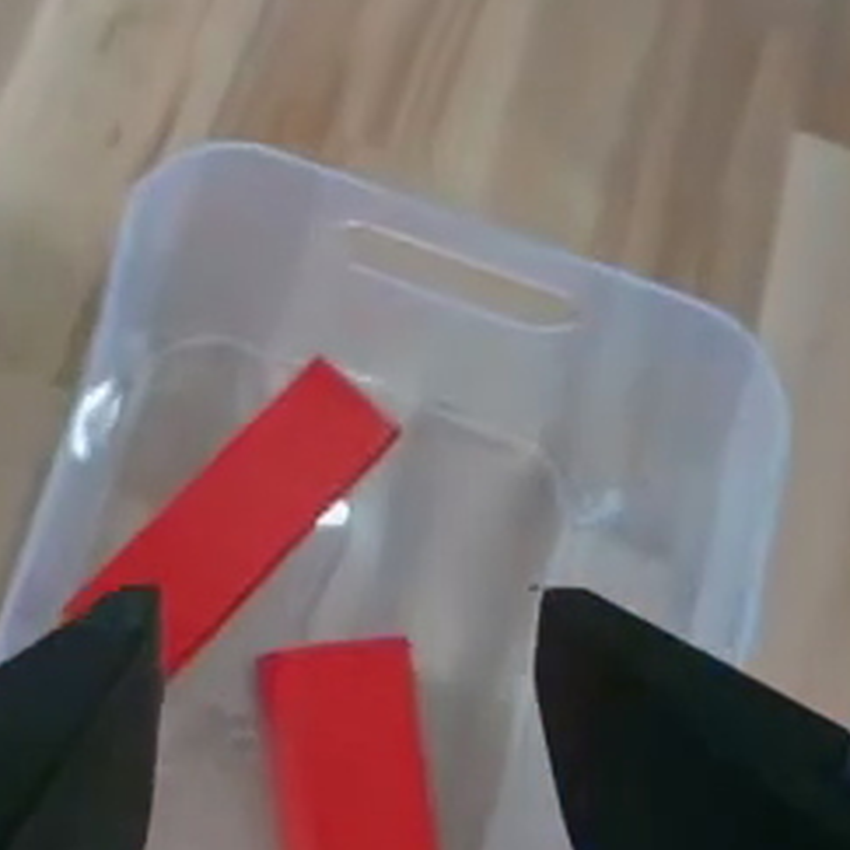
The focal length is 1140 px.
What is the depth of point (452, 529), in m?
0.300
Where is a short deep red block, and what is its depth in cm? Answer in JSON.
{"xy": [355, 781], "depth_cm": 24.7}
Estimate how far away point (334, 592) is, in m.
0.291
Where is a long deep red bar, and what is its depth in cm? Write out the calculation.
Position in the image: (229, 519)
Edge pixels: (188, 480), (277, 569)
Size in the image = √((277 - 188)² + (569 - 480)²) = 126 px
Actual size ≈ 3.0 cm
Depth = focal length × actual size / size in the image = 1140 × 3.0 / 126 = 27.1 cm
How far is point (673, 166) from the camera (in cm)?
34.0
